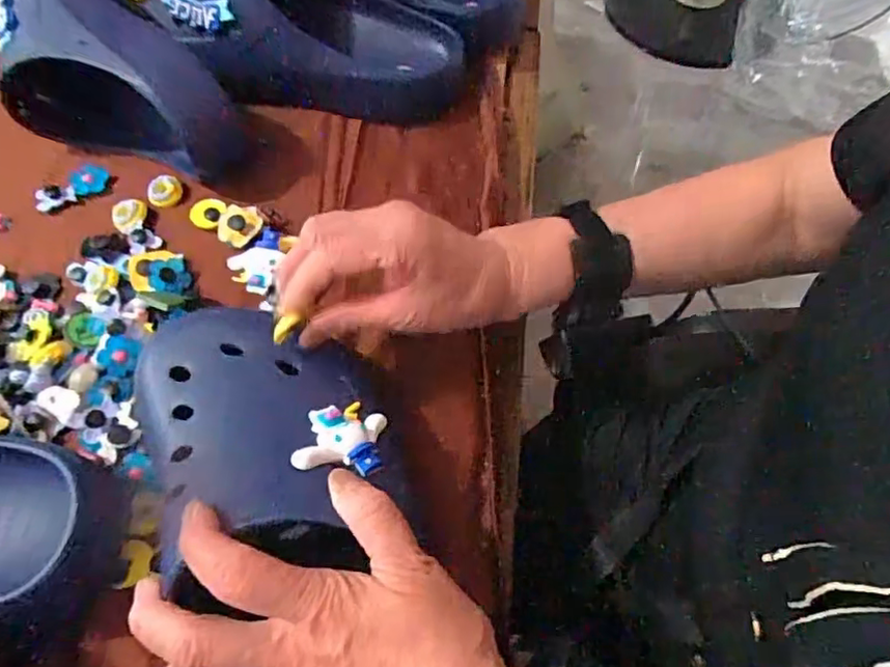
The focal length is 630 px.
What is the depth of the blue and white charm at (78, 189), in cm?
45.3
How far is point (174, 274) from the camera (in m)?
0.410
